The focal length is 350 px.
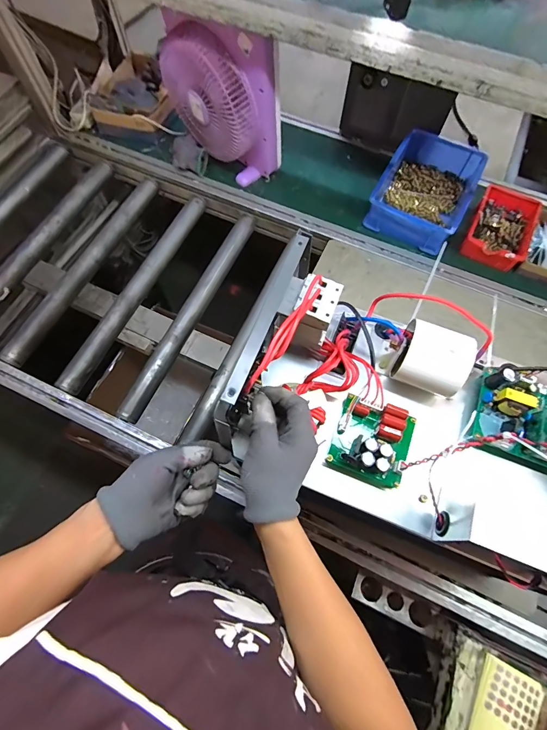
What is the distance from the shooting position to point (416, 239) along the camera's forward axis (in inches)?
32.46

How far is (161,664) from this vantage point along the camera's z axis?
20.2 cm

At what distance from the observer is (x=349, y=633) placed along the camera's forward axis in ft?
0.997

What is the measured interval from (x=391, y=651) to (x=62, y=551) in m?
0.949

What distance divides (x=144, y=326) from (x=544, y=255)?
1.057 meters

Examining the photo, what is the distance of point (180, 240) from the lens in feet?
2.953

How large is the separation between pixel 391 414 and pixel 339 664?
0.240 meters

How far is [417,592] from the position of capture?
59.7cm

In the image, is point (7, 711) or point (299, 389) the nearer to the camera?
point (7, 711)

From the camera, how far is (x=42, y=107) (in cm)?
92.6

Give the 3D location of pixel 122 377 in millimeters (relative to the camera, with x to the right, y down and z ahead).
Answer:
(-489, 41, 1118)

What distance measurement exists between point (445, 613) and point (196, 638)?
1.859 ft

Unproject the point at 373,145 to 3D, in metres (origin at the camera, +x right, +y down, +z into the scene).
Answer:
(0.290, -0.634, 1.001)

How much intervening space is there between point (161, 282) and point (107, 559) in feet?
3.507

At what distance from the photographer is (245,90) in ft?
2.407

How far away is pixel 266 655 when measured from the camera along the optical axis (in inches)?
9.42

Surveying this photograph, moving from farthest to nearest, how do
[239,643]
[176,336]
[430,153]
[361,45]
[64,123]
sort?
[64,123] → [430,153] → [176,336] → [361,45] → [239,643]

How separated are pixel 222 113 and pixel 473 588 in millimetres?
1068

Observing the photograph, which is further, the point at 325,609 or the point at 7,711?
the point at 325,609

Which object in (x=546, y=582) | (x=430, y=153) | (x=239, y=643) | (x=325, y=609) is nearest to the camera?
(x=239, y=643)

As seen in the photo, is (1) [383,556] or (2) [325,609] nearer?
(2) [325,609]

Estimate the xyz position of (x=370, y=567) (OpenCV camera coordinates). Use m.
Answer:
(0.169, 0.351, 0.602)

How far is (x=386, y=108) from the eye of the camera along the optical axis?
90.7cm
